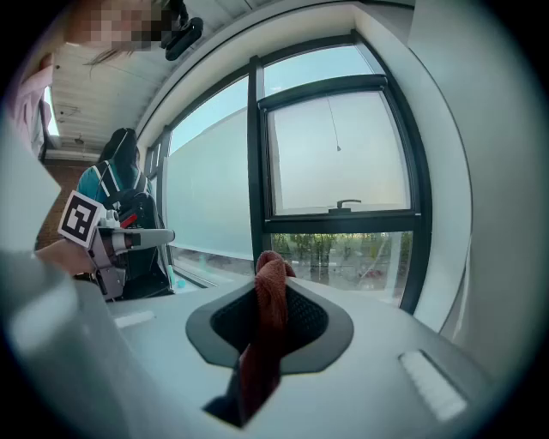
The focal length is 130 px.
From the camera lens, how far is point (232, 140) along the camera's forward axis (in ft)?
3.164

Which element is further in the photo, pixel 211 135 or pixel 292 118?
pixel 211 135

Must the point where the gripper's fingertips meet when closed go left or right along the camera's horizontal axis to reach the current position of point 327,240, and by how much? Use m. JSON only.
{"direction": "right", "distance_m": 0.326}

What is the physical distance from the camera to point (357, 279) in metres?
0.673

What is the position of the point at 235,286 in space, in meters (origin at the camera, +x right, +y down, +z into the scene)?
(-0.027, 0.049, 0.082)

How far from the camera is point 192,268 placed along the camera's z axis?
1.399m

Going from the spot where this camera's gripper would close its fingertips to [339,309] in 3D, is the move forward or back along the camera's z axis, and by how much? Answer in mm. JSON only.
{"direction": "back", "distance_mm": 50}

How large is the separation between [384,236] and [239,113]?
1392 millimetres

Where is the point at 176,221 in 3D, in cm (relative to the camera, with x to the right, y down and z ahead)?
(-125.5, 7.8, 144.4)

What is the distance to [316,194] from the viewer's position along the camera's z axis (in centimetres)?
72.8

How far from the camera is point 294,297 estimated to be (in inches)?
3.01

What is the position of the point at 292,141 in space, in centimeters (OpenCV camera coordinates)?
(11.7, -47.7, 77.1)

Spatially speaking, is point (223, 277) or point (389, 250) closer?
point (389, 250)

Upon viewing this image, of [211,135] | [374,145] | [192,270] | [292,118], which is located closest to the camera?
[374,145]

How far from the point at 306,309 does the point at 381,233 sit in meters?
0.800

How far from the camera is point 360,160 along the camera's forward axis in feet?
2.005

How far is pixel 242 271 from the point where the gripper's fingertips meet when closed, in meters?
1.044

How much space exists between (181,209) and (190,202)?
8.99 inches

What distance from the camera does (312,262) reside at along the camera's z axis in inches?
30.59

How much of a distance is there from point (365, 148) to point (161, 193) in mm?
2398

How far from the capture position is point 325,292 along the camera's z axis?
7.4 cm

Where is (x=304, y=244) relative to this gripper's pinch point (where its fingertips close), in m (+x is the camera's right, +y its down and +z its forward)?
(0.197, 0.131, 0.689)

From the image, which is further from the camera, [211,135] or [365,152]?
[211,135]

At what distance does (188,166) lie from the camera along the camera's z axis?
50.03 inches

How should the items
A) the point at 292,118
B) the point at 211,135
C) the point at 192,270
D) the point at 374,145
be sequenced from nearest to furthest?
the point at 374,145 → the point at 292,118 → the point at 211,135 → the point at 192,270

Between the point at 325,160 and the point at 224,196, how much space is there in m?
0.799

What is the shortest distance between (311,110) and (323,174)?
45.6 cm
